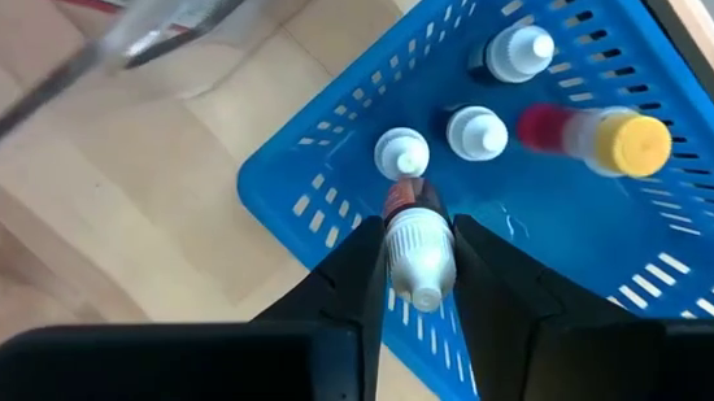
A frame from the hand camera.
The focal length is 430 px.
width of the white cap located at (475, 129) in scene - 2.0 centimeters
direct distance the small white-capped bottle located at (401, 149)–the white cap located at (475, 129) - 2.6 centimeters
depth at the small white-capped bottle located at (401, 149) - 14.6 centimeters
